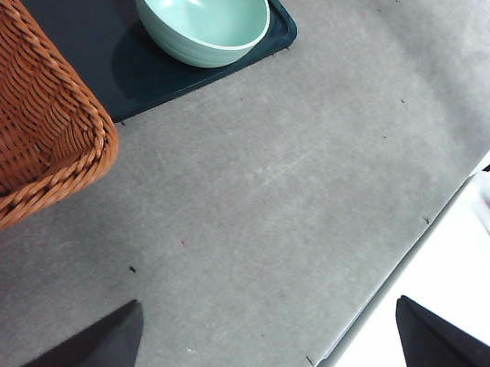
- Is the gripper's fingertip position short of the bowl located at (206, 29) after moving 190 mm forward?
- Yes.
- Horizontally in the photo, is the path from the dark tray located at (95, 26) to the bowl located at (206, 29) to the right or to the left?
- Right.
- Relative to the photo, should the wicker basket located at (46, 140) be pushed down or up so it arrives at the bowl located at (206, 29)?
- Up.
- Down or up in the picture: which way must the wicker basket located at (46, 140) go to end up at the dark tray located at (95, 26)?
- Up.
